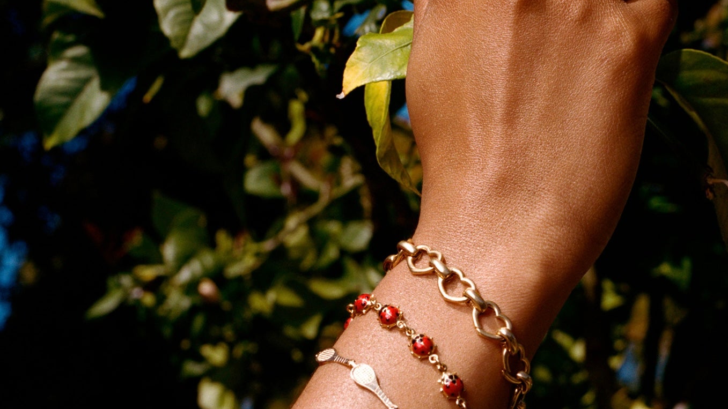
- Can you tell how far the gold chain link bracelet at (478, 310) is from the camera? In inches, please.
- The camera is separated from the gold chain link bracelet at (478, 310) by 14.8 inches.
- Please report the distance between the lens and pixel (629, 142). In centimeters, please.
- Pixel (629, 142) has a depth from the camera of 39.0 centimeters.
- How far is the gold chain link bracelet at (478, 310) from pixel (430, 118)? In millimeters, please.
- The 3D distance between the gold chain link bracelet at (478, 310) and pixel (430, 118) comes to 63 millimeters.
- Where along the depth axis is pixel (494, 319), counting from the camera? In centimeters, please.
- From the viewpoint of this photo, pixel (494, 319) is 37.7 centimeters away.
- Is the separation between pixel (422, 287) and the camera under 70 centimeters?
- yes
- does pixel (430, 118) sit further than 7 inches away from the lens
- yes
